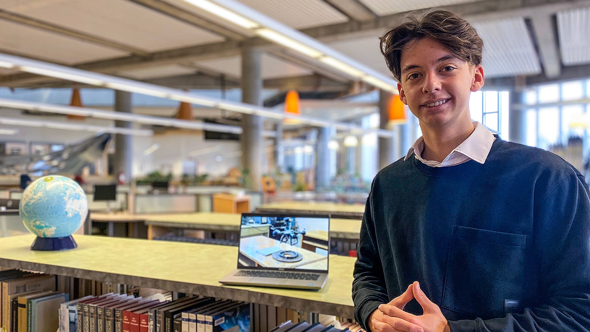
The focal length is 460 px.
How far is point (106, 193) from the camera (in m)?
7.21
